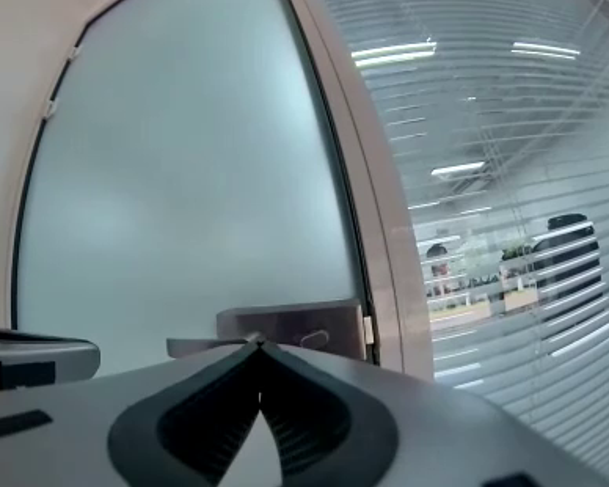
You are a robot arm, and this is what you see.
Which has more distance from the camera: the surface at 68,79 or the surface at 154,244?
the surface at 68,79
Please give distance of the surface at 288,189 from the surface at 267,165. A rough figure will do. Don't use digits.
five centimetres
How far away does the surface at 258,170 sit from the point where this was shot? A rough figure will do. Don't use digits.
thirty-two centimetres
